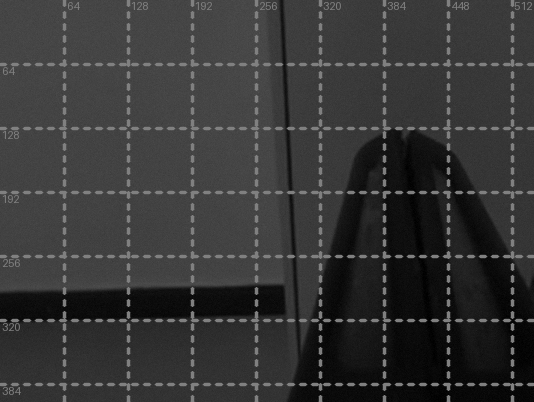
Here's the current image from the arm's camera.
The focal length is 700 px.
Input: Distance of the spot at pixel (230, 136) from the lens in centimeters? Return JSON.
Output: {"estimate_cm": 101.8}
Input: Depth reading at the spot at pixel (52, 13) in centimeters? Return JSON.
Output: {"estimate_cm": 89.6}
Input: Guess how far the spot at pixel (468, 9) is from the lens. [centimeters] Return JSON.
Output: {"estimate_cm": 52.4}
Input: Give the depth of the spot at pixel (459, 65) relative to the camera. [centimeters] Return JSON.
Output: {"estimate_cm": 56.1}
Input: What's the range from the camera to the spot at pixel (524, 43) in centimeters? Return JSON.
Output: {"estimate_cm": 54.6}
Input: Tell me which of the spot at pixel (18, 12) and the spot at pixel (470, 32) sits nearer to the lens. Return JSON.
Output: {"estimate": "spot at pixel (470, 32)"}
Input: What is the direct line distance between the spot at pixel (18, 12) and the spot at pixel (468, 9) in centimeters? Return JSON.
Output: {"estimate_cm": 59.4}
